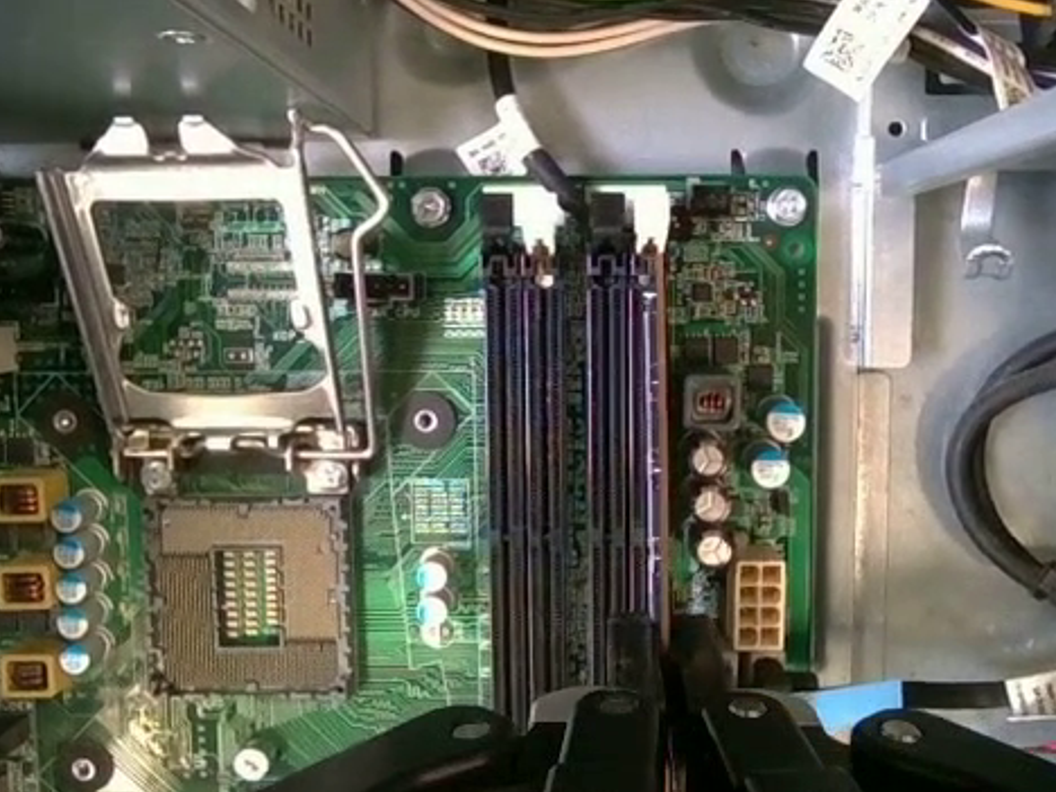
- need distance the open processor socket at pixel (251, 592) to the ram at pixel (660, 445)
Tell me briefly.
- About 9.1cm.
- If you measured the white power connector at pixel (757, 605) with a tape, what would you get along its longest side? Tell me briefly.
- Estimated 2.0cm.
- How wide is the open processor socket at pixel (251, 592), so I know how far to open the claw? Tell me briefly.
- The open processor socket at pixel (251, 592): about 4.0cm.
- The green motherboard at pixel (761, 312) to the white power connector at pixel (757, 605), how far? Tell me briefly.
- 5.9cm or so.
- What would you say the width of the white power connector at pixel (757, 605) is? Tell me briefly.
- About 1.2cm.
